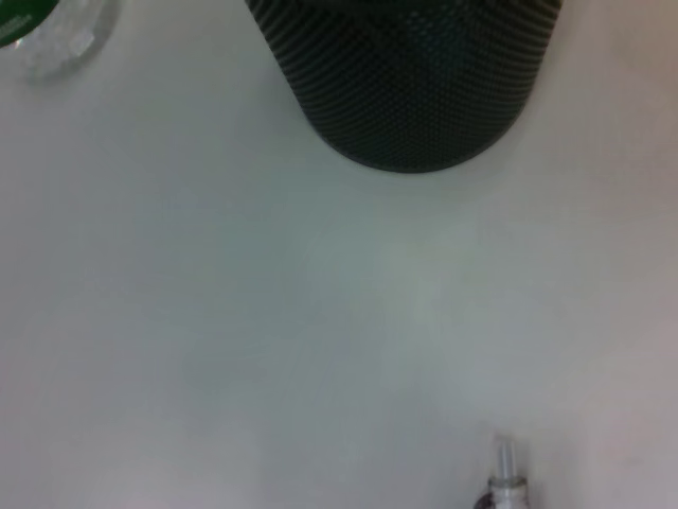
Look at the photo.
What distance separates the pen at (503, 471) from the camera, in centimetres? Approximately 17.9 centimetres.
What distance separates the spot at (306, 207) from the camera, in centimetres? Approximately 19.9 centimetres.
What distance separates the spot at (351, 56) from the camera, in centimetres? Approximately 12.7 centimetres.
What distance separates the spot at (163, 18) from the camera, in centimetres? Approximately 21.7 centimetres.
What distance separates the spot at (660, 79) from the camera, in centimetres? Approximately 19.0 centimetres.
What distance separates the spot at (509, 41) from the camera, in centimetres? Approximately 13.4 centimetres.
